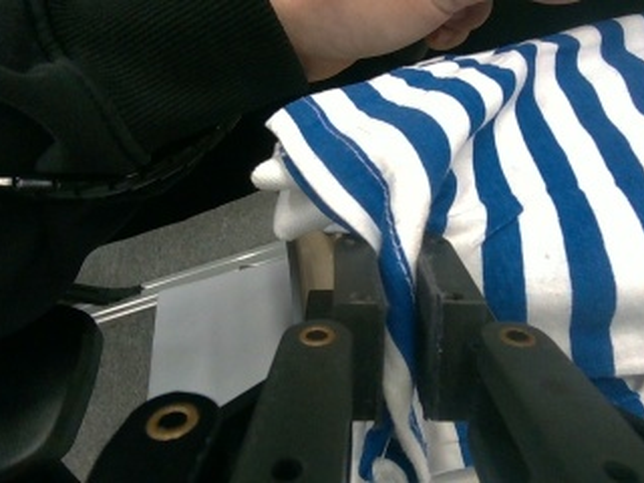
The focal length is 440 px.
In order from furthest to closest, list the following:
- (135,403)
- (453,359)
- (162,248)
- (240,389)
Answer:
1. (162,248)
2. (135,403)
3. (240,389)
4. (453,359)

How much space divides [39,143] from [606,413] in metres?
0.200

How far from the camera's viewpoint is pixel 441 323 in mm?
73

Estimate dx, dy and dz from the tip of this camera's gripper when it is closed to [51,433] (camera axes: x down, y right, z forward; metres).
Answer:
(0.085, -0.143, 0.102)

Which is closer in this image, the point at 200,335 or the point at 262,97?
the point at 262,97

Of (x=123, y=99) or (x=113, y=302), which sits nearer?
(x=123, y=99)

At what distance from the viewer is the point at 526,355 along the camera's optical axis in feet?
0.205

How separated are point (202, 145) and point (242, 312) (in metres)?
0.142

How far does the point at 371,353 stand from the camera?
77 mm

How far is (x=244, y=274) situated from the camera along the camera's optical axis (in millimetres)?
326

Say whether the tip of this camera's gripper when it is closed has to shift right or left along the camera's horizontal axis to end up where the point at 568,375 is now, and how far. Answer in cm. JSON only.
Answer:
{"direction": "right", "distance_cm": 1.9}

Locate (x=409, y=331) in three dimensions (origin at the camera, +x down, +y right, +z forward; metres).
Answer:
(0.018, 0.018, 0.087)

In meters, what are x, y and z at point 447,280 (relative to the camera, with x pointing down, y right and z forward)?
(0.007, 0.023, 0.079)

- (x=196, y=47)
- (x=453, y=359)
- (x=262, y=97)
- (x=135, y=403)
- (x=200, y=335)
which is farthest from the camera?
(x=135, y=403)

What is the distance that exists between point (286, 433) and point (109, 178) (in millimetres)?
166

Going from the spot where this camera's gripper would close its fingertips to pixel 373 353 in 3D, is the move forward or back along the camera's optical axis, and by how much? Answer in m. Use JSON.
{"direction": "back", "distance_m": 0.035}

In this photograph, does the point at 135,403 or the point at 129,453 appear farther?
the point at 135,403

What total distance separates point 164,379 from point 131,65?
0.665ft

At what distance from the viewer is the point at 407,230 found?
0.311 feet

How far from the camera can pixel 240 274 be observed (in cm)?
32.7

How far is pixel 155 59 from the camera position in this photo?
15.6 cm

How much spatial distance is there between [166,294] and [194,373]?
7.5 cm

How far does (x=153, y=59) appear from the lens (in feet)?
0.513

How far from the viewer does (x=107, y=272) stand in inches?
54.38

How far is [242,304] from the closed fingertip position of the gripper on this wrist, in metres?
0.213

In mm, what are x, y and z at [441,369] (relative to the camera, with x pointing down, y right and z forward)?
(22, 21, 75)
